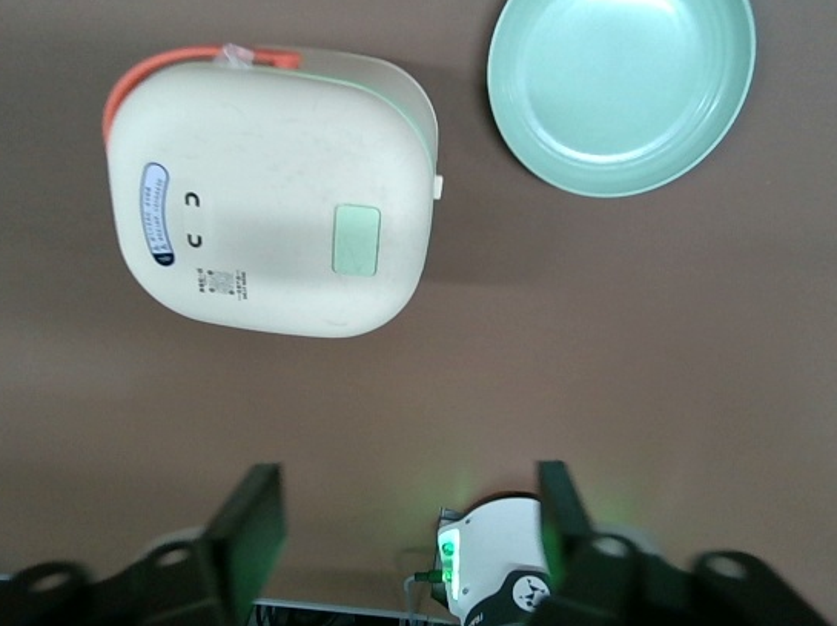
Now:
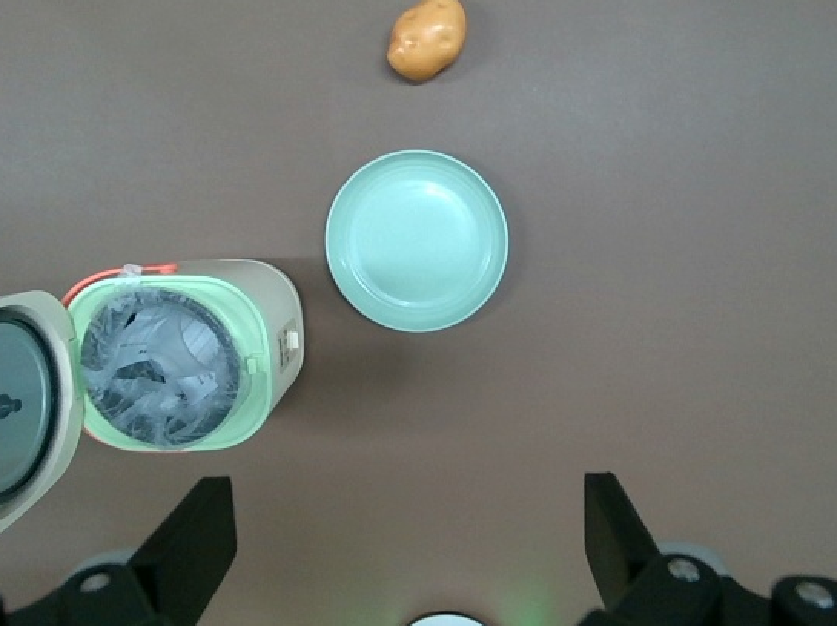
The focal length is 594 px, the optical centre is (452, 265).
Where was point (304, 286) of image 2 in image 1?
[444, 107]
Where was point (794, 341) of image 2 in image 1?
out of view
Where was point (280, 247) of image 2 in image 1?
[418, 47]
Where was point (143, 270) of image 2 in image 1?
[254, 58]
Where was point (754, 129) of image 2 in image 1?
out of view
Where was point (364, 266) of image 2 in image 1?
[530, 94]
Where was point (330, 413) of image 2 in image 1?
[445, 276]
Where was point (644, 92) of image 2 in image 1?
out of view
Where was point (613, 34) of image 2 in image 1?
out of view
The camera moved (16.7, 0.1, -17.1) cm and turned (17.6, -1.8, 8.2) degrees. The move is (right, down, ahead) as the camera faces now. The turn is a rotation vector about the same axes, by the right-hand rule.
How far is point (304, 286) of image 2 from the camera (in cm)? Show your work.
Match in image 1: (444, 107)
Lens distortion: small
Without the rotation = (444, 107) rotated by (-17.6, 1.8, -8.2) degrees = (454, 294)
Disparity in x = 454 - 304 = 150 px
Pixels from centre = 454 - 452 = 2 px
Depth = (focal length × move right - pixels from centre × move ahead) / disparity = (594 × 16.7 - 2 × (-17.1)) / 150 = (9919.8 - (-34.2)) / 150 = 9954 / 150 = 66.4 cm
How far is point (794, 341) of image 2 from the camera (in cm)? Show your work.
Match in image 1: out of view, so can't triangulate
Depth ≈ 66.8 cm
